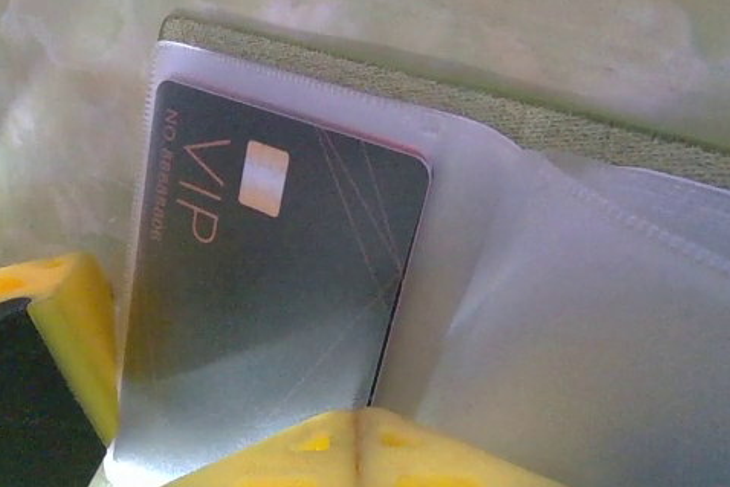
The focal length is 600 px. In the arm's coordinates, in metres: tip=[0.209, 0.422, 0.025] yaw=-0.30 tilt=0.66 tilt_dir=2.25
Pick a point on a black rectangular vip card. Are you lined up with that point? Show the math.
Black rectangular vip card: at (281, 220)
Going straight down, the gripper lands at: (384, 418)
Offset right in the image ~ -0.018 m
Offset up in the image ~ 0.033 m
Image right, in the arm's axes = (cos(yaw), sin(yaw)) = (cos(-0.30), sin(-0.30)) = (0.955, -0.296)
Image up, in the arm's axes = (-sin(yaw), cos(yaw)) = (0.296, 0.955)
Move = offset right * image right + offset up * image up = -0.018 * (0.955, -0.296) + 0.033 * (0.296, 0.955) = (-0.007, 0.037) m
Target = tip + move = (0.209, 0.422) + (-0.007, 0.037) = (0.202, 0.459) m
Length of the move = sqrt((-0.007)**2 + 0.037**2) = 0.038 m
Lined up (within 0.02 m)? 0.038 >= 0.02, so no
